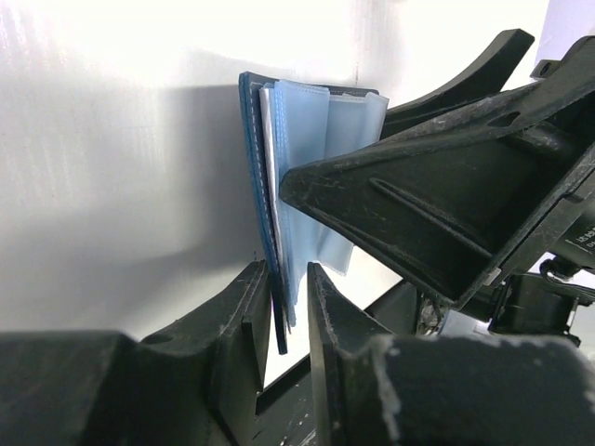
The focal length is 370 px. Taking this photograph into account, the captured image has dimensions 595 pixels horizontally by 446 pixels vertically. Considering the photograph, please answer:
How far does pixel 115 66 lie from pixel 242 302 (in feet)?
0.297

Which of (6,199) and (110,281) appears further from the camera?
(110,281)

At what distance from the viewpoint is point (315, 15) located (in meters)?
0.183

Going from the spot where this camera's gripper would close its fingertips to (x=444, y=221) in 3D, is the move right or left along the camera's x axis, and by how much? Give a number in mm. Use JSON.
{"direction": "right", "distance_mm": 57}

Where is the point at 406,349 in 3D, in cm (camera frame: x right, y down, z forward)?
(1.0, 1.1, 3.3)

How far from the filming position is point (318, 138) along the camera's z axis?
0.162m

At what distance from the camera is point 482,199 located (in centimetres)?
12.8

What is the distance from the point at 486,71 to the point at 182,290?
18.2cm

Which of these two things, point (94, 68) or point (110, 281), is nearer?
point (94, 68)

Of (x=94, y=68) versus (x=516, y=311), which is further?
(x=516, y=311)

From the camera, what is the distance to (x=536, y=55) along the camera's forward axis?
0.607 meters

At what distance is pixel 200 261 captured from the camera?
0.556ft

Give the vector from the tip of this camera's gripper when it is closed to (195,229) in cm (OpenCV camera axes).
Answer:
(-4.3, -1.5, 1.3)

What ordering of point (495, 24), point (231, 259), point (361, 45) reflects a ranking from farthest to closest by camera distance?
1. point (495, 24)
2. point (361, 45)
3. point (231, 259)

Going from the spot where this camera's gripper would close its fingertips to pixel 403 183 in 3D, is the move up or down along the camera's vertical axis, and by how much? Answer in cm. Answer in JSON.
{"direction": "up", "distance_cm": 3.2}

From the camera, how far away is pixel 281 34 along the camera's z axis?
170mm

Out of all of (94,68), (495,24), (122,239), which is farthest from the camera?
(495,24)

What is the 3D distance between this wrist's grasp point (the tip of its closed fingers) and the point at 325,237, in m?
0.036

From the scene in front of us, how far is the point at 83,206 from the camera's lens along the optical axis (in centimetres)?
12.4

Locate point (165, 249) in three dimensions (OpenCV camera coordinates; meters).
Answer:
(-0.057, 0.010, 0.153)

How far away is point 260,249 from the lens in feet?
0.652

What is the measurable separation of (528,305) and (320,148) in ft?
1.210

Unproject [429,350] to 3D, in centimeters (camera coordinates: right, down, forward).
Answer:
(1.2, 1.1, 3.3)

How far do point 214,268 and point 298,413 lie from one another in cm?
16.9

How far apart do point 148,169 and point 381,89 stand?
0.174 meters

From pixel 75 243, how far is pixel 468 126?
141 mm

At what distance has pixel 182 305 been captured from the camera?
16.8 cm
